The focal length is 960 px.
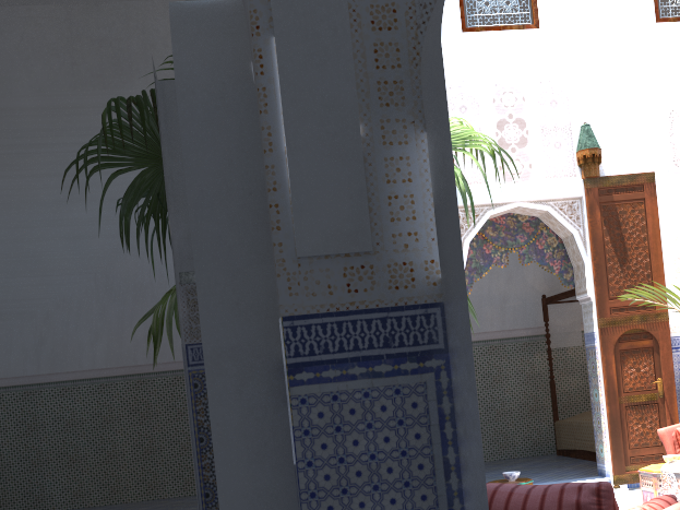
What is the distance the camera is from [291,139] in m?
1.80

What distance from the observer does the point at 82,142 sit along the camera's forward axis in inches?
403

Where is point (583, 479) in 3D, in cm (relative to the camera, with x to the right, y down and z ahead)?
(200, 184, 763)

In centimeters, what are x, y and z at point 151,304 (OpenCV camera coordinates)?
(-197, 52, 1006)

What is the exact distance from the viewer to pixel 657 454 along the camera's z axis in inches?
295

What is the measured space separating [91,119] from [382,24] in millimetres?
8872

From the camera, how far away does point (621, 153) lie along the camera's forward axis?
312 inches

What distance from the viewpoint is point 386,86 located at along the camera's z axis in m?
1.84

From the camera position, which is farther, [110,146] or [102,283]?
[102,283]

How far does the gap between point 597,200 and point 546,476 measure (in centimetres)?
243

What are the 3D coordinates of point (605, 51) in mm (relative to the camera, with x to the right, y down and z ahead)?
(2160, -1629, 8034)

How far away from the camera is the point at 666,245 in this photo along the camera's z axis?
786cm

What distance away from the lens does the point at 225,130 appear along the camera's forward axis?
1871mm

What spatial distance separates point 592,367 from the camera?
7.80 metres

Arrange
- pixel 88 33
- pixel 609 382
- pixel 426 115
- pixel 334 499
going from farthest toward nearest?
pixel 88 33
pixel 609 382
pixel 426 115
pixel 334 499

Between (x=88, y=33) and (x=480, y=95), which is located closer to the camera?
(x=480, y=95)

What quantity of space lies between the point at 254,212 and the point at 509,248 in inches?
249

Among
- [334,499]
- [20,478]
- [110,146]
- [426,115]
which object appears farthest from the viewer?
[20,478]

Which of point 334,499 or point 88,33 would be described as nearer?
point 334,499

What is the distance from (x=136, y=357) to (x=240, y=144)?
841 centimetres

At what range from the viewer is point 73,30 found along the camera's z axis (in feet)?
34.1

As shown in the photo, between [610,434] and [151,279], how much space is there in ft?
16.5

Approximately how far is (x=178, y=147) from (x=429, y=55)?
2472mm
